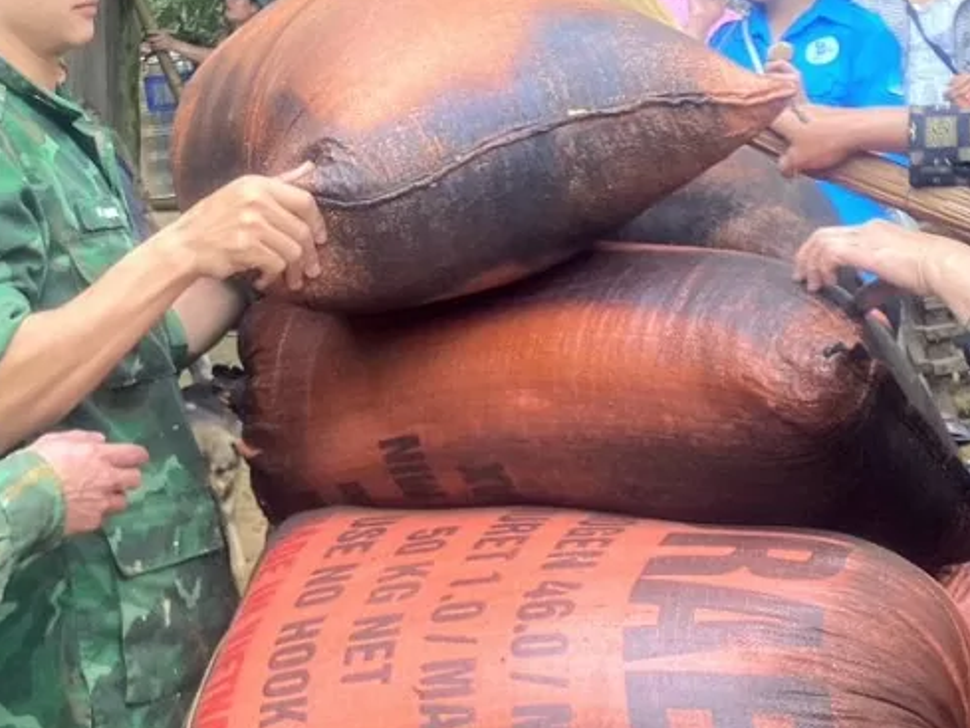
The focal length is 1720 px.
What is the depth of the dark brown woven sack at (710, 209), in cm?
234.4
